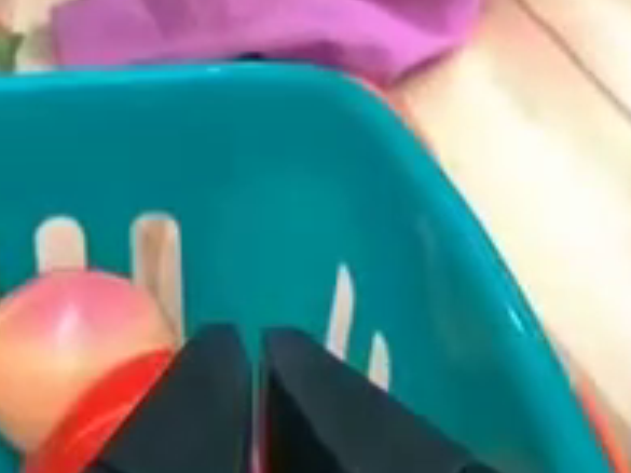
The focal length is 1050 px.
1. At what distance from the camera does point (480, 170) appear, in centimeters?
42.5 centimeters, roughly.
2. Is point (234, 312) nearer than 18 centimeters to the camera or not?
no
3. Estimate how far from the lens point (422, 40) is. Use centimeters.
I'd say 49.5 centimeters.
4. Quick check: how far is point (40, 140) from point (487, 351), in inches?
It's about 5.6 inches.
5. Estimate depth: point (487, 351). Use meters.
Roughly 0.194 meters from the viewpoint.
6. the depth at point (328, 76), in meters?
Looks like 0.273 meters.
